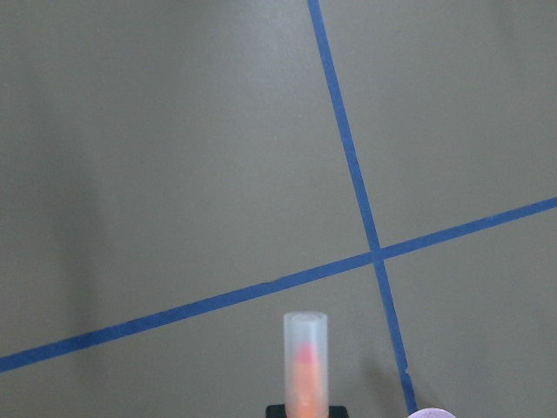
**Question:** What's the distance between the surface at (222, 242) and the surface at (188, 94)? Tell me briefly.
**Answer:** Estimated: 118 millimetres.

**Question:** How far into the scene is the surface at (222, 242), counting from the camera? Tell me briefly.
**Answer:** 317 millimetres.

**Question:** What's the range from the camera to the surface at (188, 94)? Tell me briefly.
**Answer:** Roughly 314 millimetres.

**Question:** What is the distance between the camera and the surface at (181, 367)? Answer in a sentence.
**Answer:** The depth is 305 millimetres.

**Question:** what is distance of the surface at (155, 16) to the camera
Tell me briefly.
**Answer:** Maybe 310 millimetres.

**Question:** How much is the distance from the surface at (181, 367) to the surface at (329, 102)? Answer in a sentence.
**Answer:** It's about 244 millimetres.

